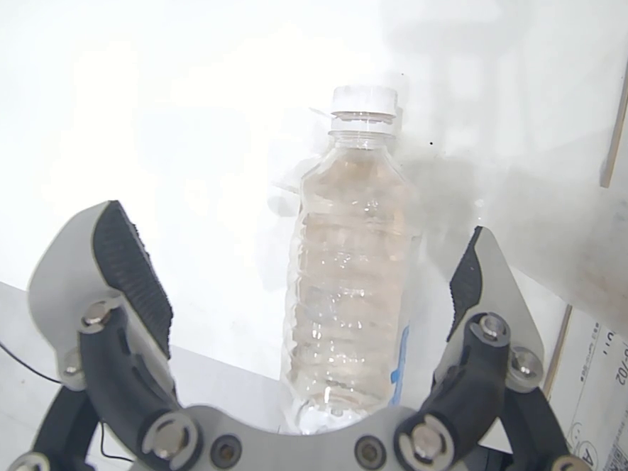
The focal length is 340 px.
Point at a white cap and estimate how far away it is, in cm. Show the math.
Pixel: (350, 99)
Endpoints: (332, 98), (395, 102)
Size in the image = √((395 − 332)² + (102 − 98)²) = 63 px
Physical size ≈ 2.9 cm
Depth = focal length × physical size / size in the image = 340 × 2.9 / 63 = 15.7 cm
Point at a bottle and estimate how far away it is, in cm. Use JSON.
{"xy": [356, 232], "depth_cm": 15.2}
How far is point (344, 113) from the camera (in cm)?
15.3
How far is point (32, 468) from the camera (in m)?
0.060
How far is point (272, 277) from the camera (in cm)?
21.8
